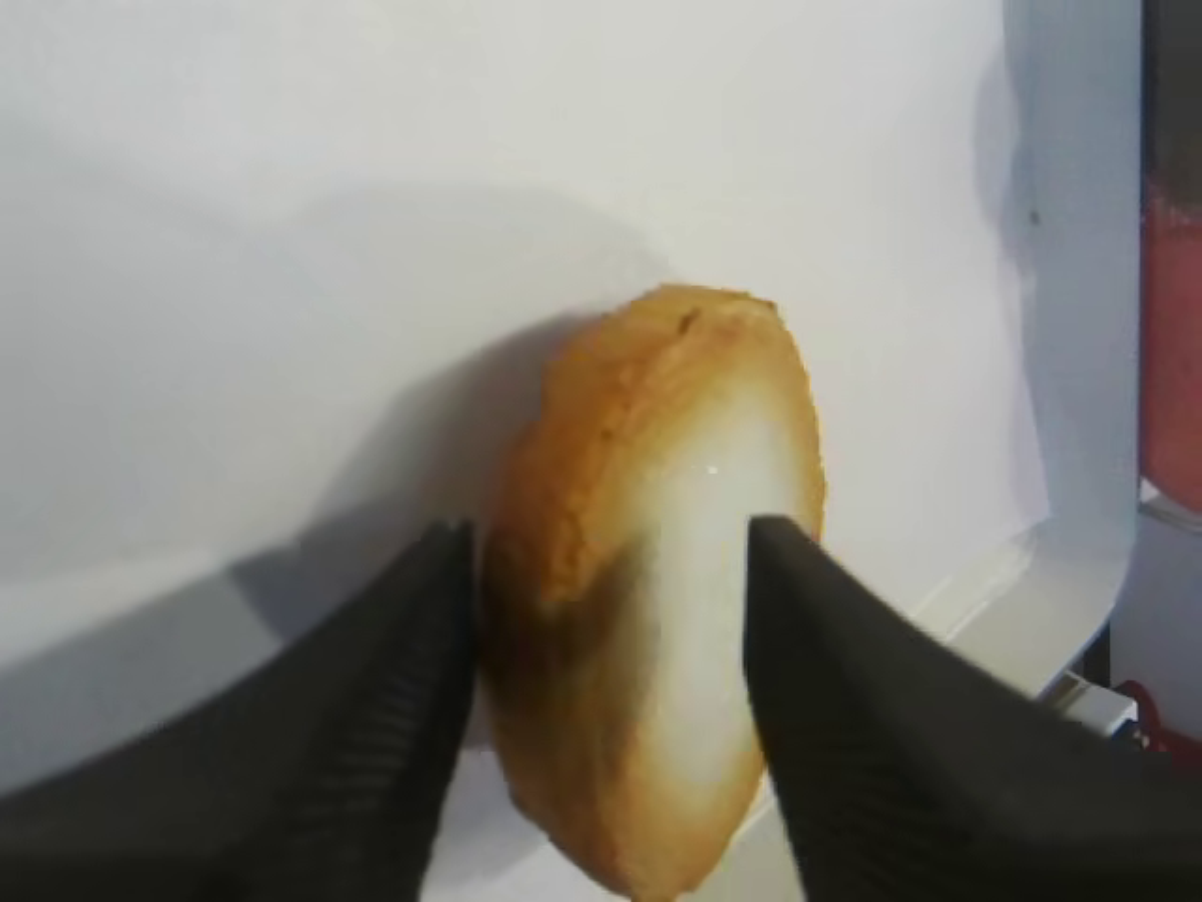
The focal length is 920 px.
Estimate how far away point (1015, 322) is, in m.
0.254
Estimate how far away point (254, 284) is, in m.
0.122
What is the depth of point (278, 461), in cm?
12.8
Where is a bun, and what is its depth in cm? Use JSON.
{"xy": [667, 621], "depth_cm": 12.7}
